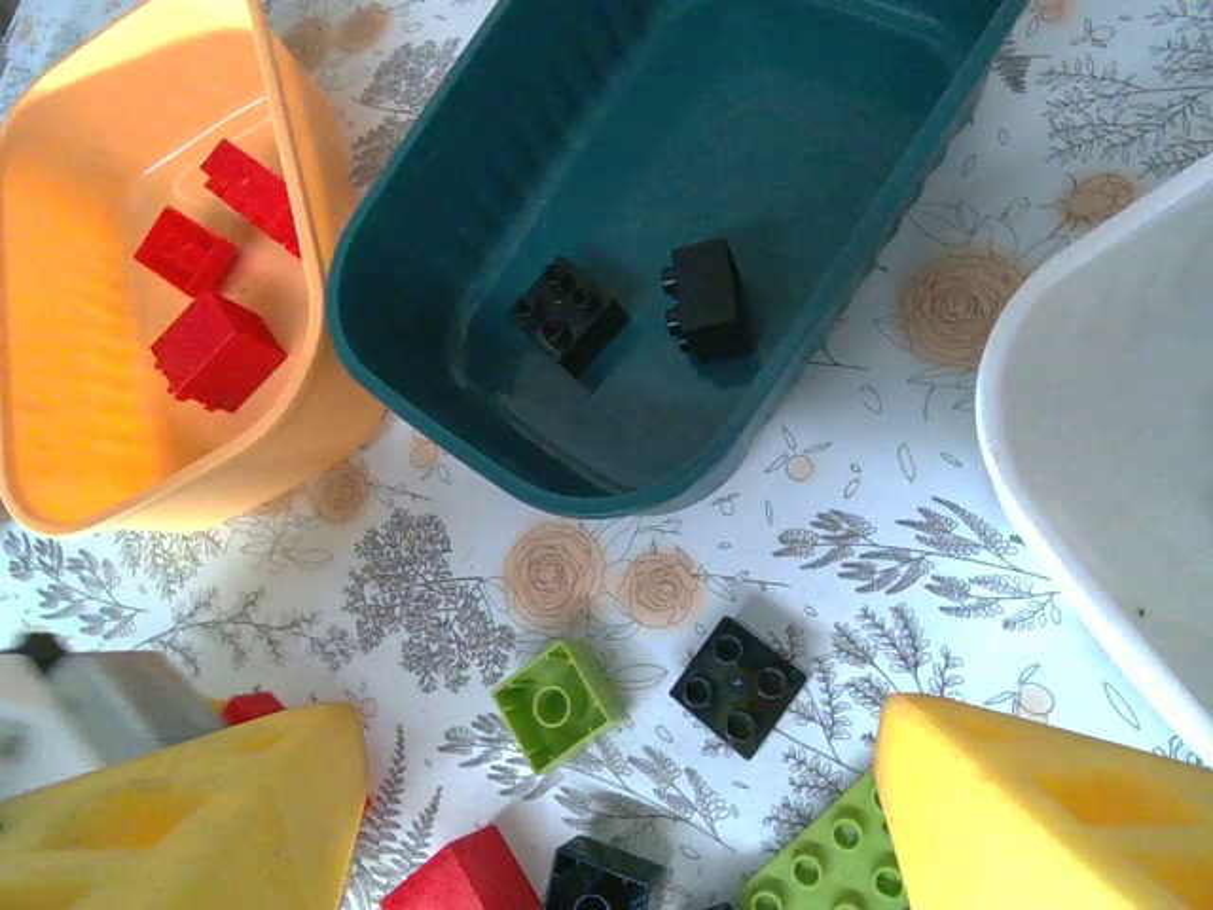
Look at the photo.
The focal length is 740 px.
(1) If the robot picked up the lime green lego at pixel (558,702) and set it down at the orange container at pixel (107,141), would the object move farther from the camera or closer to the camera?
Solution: farther
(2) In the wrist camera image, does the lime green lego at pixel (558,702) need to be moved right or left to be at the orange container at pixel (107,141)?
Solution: left
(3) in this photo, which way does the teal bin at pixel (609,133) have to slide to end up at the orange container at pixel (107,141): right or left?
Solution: left
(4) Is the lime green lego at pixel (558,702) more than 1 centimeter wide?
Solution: yep
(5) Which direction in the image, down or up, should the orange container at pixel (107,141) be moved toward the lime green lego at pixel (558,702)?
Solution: down
